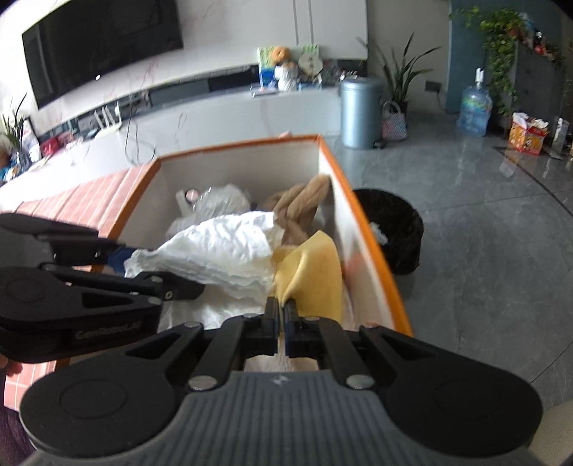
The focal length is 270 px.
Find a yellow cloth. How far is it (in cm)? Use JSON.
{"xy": [309, 274], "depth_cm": 15.4}
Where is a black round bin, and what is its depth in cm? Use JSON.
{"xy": [398, 220], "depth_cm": 66.6}
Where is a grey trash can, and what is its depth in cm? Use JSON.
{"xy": [361, 118], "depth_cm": 129.8}
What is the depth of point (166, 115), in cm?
130.8
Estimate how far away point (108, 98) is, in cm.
131.5
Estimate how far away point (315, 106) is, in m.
1.417
